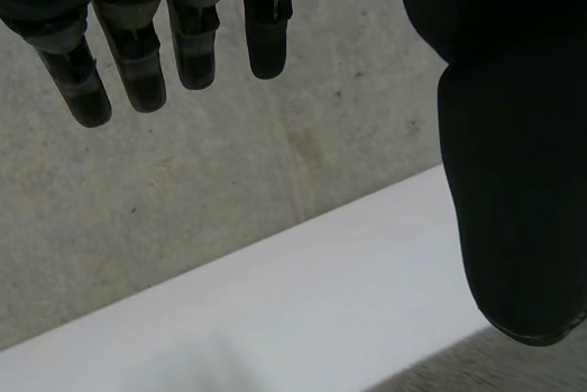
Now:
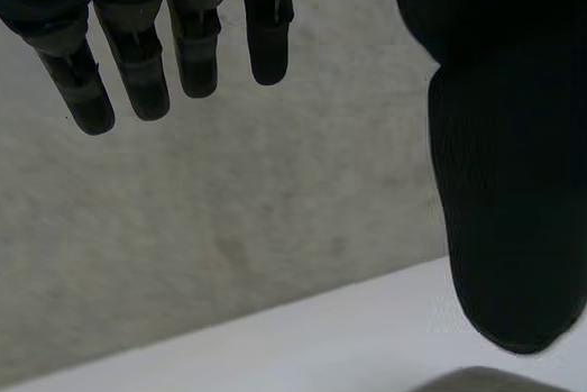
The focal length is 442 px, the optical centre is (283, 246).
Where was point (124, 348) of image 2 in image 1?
[209, 257]
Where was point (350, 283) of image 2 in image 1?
[427, 168]
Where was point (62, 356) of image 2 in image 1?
[152, 271]
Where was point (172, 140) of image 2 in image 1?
[229, 25]
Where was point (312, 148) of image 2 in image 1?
[380, 17]
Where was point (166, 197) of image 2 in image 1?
[231, 92]
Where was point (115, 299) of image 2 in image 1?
[194, 208]
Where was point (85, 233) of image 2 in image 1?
[155, 141]
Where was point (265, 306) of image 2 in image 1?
[343, 200]
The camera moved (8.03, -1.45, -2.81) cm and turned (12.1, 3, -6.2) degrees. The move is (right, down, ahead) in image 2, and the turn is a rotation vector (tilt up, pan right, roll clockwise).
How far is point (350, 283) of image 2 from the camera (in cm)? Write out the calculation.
In image 1: (427, 168)
Lens distortion: small
Without the rotation = (427, 168) rotated by (-12.1, -3, 6.2) degrees = (403, 277)
Parallax in x = 403 - 350 = 53 px
Pixels from centre = 403 - 283 = 120 px
Depth = (focal length * move right - pixels from centre * move ahead) / parallax = (442 * 8.03 - 120 * (-2.81)) / 53 = (3549.26 - (-337.2)) / 53 = 3886.46 / 53 = 73.3 cm
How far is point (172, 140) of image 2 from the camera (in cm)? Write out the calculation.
In image 1: (229, 25)
Lens distortion: small
Without the rotation = (229, 25) rotated by (-12.1, -3, 6.2) degrees = (228, 126)
Parallax in x = 228 - 172 = 56 px
Pixels from centre = 228 - 283 = -55 px
Depth = (focal length * move right - pixels from centre * move ahead) / parallax = (442 * 8.03 - (-55) * (-2.81)) / 56 = (3549.26 - 154.55) / 56 = 3394.71 / 56 = 60.6 cm
